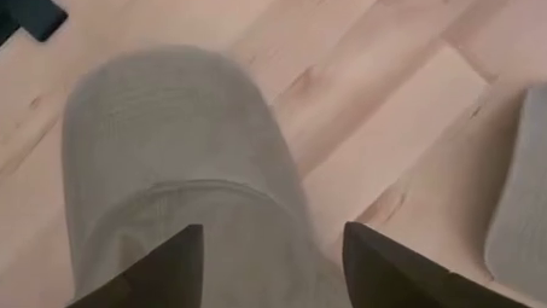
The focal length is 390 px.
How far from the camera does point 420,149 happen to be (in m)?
0.27

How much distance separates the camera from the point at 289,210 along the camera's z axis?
0.23 meters

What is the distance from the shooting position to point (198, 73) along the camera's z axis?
0.723ft

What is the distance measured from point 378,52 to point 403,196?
9.6 cm

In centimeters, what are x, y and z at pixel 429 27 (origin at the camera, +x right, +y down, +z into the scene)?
(10.2, -8.3, 27.2)

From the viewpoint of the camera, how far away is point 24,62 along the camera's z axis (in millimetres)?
244

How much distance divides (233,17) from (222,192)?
0.400ft

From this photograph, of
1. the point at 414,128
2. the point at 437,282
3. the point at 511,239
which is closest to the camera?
the point at 437,282

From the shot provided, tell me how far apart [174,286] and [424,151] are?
0.760 feet

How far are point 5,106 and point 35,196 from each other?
0.202 ft

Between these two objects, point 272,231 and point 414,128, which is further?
point 414,128

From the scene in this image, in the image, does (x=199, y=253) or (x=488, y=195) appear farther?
(x=488, y=195)

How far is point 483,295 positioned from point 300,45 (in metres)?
0.22

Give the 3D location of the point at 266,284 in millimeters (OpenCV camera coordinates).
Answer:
(-4, 67, 199)

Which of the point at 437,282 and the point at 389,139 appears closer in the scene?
the point at 437,282

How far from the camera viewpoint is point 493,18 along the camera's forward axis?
0.28 meters

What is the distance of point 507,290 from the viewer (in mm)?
262

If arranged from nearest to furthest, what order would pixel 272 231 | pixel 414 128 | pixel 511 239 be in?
pixel 272 231 → pixel 511 239 → pixel 414 128

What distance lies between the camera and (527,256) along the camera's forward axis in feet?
0.79

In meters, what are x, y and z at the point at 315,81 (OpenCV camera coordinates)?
(0.027, -0.047, 0.263)

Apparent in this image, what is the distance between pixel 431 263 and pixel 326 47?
0.20 m

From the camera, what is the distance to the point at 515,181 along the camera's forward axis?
9.08 inches

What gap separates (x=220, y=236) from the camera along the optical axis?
19.5 cm
